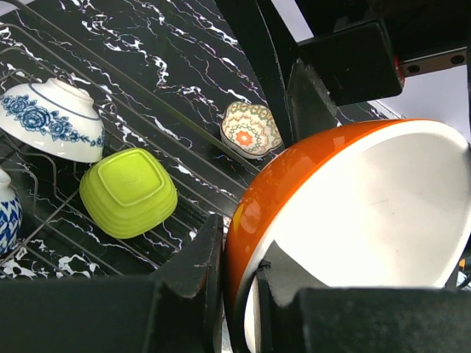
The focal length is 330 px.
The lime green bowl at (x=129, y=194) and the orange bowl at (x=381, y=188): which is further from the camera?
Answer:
Probably the lime green bowl.
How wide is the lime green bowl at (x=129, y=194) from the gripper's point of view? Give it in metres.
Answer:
I'd estimate 0.094 m.
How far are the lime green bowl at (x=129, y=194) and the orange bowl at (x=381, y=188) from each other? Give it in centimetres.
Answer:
Estimated: 28.3 cm.
